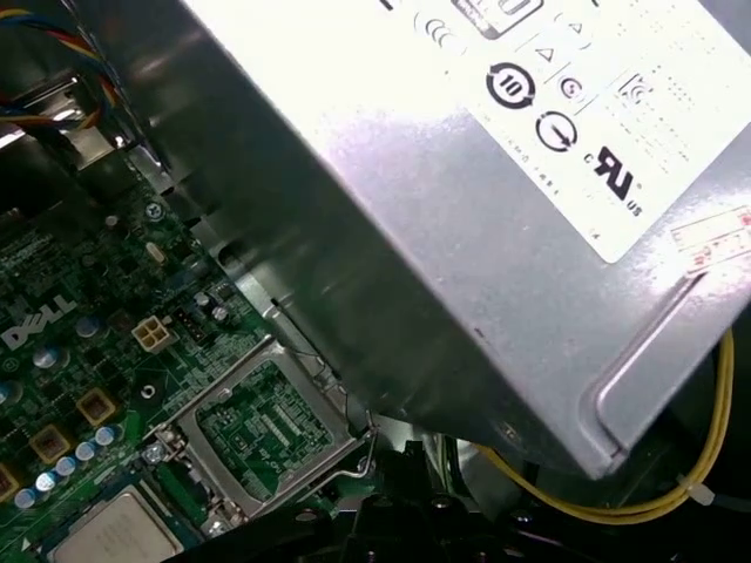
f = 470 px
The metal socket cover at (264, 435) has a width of 2.0 inches.
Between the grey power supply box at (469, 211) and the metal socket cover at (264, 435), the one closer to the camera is the grey power supply box.
